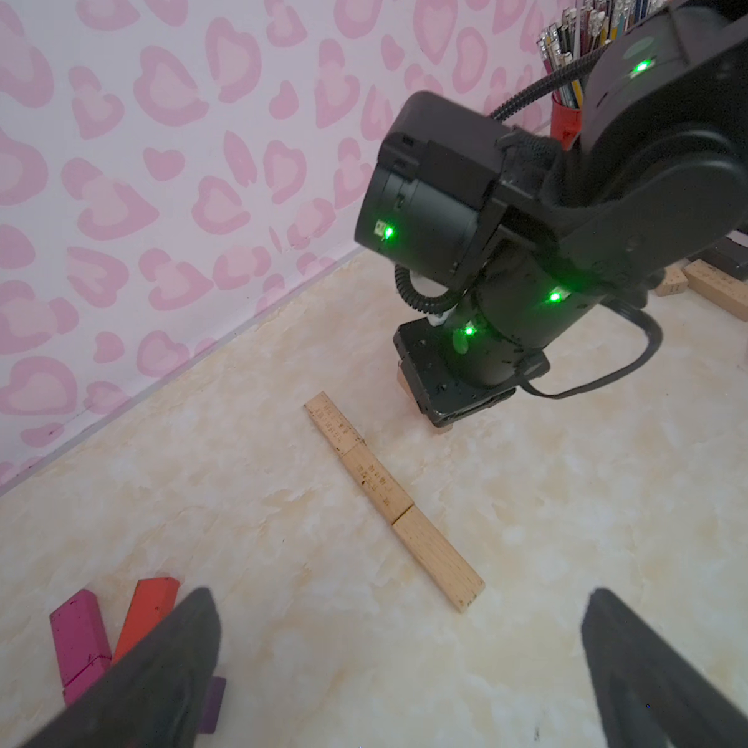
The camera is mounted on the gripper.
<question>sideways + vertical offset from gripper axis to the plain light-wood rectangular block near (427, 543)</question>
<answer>Right 20mm, down 164mm.</answer>
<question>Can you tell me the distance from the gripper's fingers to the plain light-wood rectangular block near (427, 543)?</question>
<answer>~234mm.</answer>
